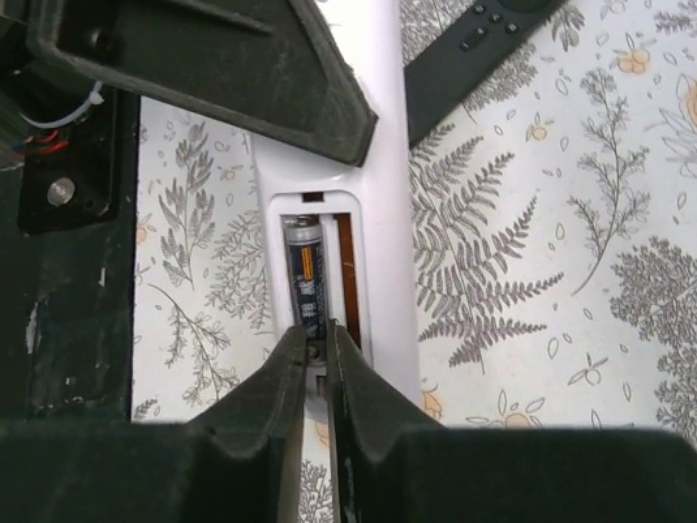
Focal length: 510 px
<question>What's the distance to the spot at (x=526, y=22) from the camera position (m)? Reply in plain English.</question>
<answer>That's 0.296 m.</answer>
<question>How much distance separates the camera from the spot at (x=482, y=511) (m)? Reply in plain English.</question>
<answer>That's 0.031 m.</answer>
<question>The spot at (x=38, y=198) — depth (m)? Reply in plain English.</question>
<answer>0.327 m from the camera.</answer>
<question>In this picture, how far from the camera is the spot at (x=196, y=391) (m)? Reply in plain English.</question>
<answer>0.267 m.</answer>
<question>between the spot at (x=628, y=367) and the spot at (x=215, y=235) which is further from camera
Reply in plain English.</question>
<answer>The spot at (x=215, y=235), I'd say.</answer>
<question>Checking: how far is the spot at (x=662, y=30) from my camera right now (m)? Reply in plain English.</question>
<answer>Looks like 0.293 m.</answer>
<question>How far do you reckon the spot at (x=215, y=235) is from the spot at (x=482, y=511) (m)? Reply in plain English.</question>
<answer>About 0.282 m.</answer>
